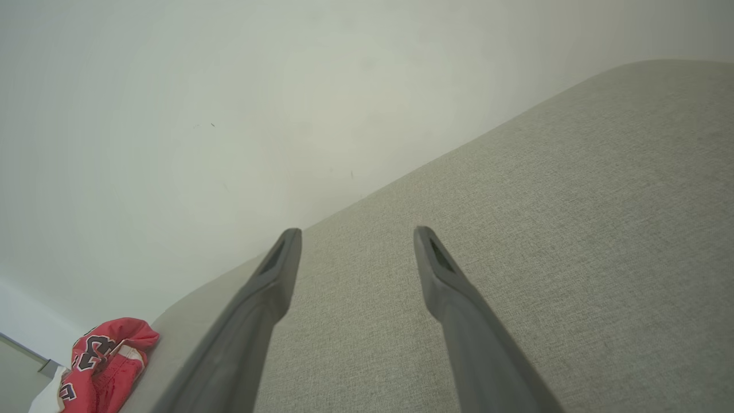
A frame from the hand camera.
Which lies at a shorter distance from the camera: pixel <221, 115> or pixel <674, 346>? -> pixel <674, 346>
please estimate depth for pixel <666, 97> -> around 264 millimeters
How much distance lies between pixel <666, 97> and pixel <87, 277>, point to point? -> around 1302 millimeters
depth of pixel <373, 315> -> around 252 millimeters
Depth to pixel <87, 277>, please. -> around 814 millimeters
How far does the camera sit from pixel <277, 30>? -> around 487 millimeters
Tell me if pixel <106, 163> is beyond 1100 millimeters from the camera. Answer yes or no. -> no
